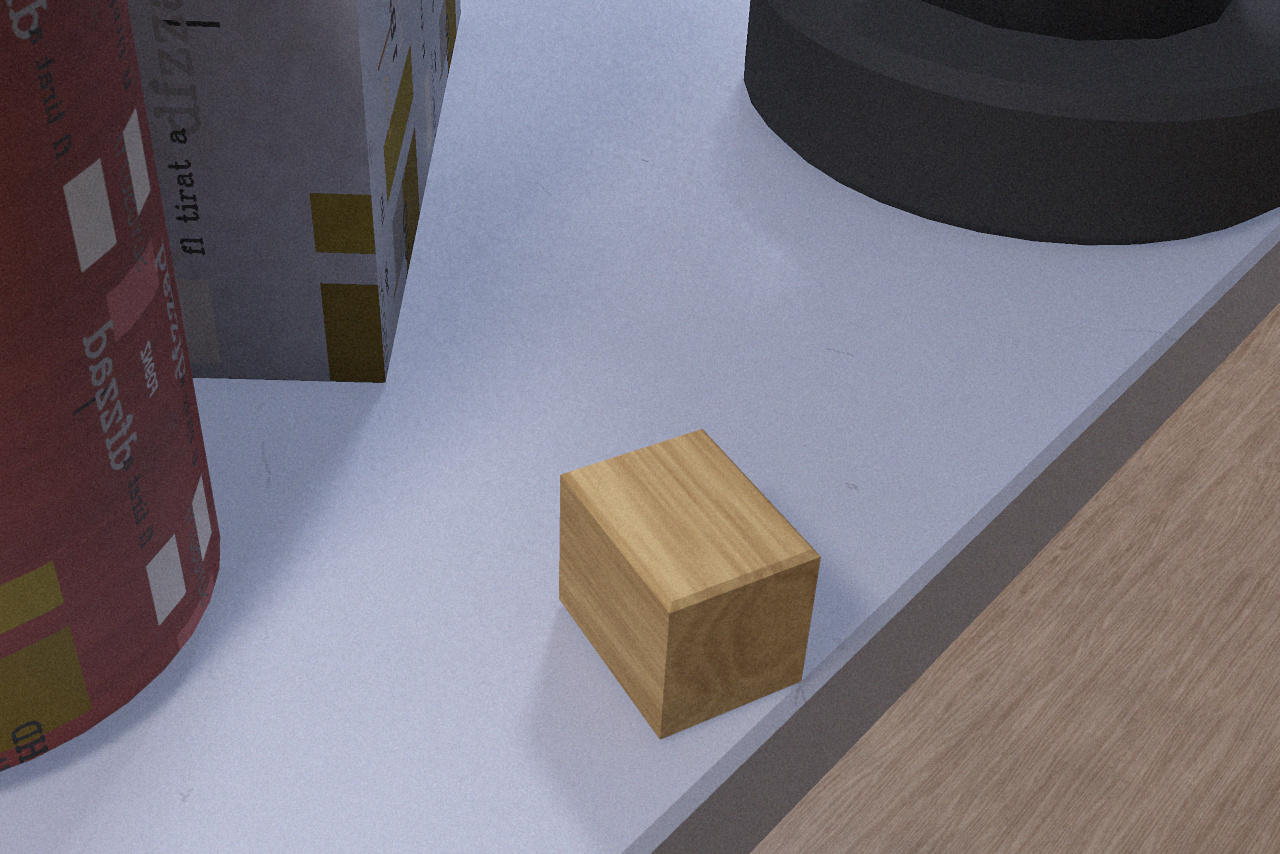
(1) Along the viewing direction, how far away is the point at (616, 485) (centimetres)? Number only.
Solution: 21.6
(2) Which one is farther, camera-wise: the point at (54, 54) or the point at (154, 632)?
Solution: point at (154, 632)
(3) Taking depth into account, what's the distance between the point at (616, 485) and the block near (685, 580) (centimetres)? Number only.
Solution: 2.1
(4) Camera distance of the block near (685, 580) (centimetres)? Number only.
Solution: 20.1
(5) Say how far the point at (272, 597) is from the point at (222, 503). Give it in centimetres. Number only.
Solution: 2.4
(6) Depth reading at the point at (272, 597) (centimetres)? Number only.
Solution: 23.3
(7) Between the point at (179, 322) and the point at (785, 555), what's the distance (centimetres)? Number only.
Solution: 8.7
